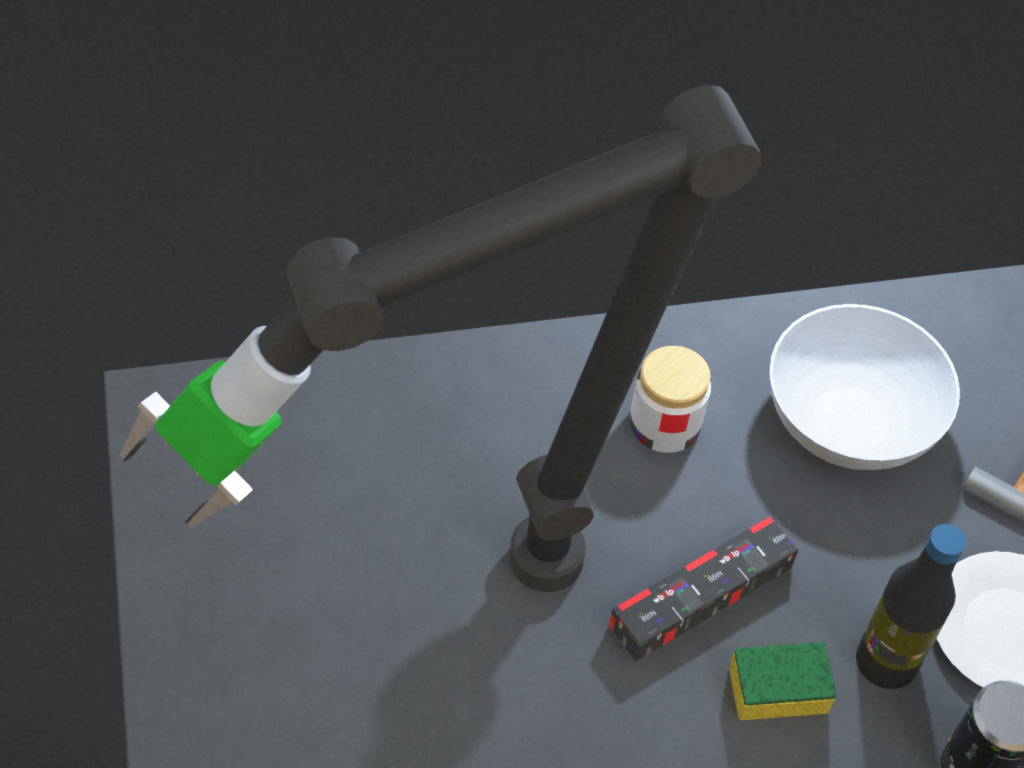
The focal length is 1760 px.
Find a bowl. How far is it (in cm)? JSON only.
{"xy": [863, 386], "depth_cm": 184.7}
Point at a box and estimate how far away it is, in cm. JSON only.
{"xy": [702, 588], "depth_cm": 166.5}
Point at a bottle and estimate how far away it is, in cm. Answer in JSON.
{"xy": [911, 612], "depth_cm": 153.9}
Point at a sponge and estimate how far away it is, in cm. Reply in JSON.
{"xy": [782, 681], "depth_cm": 161.0}
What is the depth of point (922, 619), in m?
1.540
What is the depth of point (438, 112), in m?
3.252
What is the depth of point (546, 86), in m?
3.303
